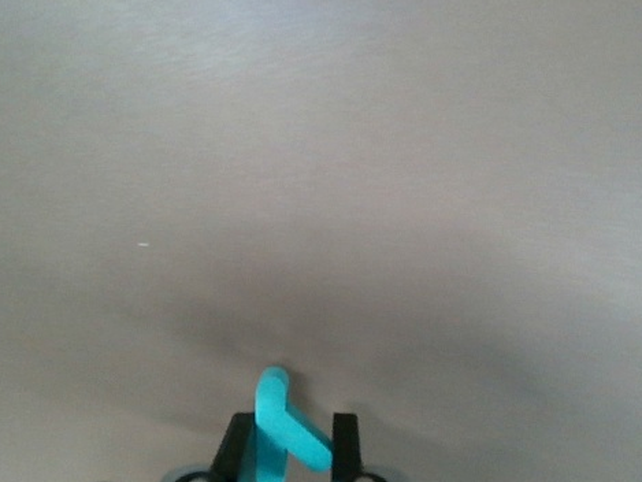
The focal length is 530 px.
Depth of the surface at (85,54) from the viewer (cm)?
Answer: 15.9 cm
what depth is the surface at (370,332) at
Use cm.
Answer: 17.2 cm
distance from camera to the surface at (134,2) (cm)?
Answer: 15.7 cm
